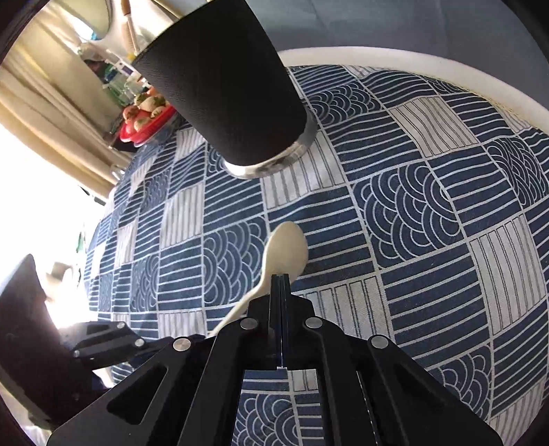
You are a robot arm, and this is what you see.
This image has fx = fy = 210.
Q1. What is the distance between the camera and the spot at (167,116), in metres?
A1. 0.297 m

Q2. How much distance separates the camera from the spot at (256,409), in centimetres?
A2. 11.8 cm

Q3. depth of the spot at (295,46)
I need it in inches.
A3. 12.0 in

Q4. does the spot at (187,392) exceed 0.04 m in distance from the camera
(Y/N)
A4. Y

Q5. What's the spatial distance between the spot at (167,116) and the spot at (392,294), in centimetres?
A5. 38.6 cm

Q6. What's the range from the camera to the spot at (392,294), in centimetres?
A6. 11.8 cm

